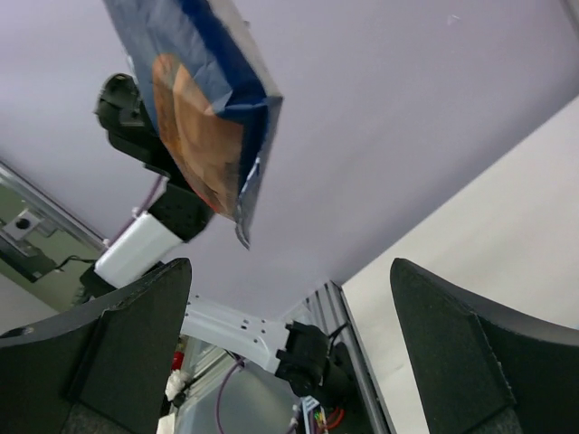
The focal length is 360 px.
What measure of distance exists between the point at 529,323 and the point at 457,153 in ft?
2.513

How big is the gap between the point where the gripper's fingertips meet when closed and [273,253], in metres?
0.679

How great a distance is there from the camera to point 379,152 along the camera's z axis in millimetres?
750

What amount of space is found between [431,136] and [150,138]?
606mm

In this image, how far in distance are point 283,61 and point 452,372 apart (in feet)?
2.206

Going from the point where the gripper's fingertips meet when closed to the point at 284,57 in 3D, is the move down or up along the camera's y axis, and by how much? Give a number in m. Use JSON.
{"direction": "up", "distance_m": 0.328}

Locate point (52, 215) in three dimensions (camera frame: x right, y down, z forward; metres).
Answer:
(-0.512, -0.011, 0.745)

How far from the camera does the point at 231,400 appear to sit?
798 mm

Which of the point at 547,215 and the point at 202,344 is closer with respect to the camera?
the point at 547,215

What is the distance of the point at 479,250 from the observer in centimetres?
59.4

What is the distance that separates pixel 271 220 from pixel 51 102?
0.494m

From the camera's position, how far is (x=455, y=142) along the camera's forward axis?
75.4 cm

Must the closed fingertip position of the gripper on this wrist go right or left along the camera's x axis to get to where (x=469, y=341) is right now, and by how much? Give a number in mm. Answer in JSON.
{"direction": "right", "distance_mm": 44}

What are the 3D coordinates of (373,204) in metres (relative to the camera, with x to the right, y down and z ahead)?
(0.180, -0.036, 0.795)

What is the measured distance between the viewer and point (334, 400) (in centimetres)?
54.9

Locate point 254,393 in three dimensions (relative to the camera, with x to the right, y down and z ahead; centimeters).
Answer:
(-8.2, 37.1, 75.6)

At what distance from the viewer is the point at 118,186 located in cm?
75.2

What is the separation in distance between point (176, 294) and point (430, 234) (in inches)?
26.29

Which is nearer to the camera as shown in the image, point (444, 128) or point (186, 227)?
point (186, 227)

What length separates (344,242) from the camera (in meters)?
0.827

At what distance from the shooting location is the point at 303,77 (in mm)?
681

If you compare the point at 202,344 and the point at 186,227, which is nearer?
the point at 186,227

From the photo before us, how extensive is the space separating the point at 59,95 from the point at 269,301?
62.4 centimetres

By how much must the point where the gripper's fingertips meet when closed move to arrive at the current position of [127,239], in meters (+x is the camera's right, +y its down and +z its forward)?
(-0.194, 0.002, 0.268)

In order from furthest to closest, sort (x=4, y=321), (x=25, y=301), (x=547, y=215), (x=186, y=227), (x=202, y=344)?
(x=25, y=301) > (x=4, y=321) > (x=202, y=344) > (x=547, y=215) > (x=186, y=227)

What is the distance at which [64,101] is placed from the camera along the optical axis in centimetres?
68.2

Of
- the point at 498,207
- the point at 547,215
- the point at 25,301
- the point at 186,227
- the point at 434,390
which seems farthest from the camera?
the point at 25,301
